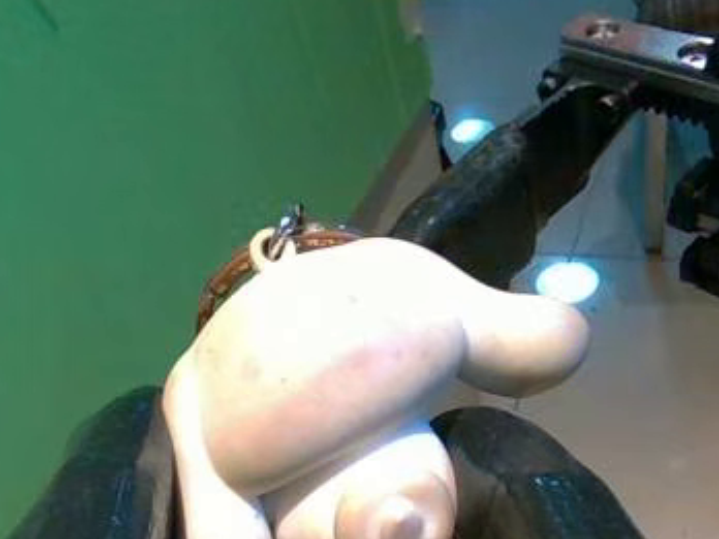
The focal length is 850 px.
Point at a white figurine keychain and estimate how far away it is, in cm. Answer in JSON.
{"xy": [317, 372], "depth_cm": 8.2}
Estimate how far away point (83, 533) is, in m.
0.069
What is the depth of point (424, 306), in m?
0.087
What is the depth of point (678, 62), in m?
0.151
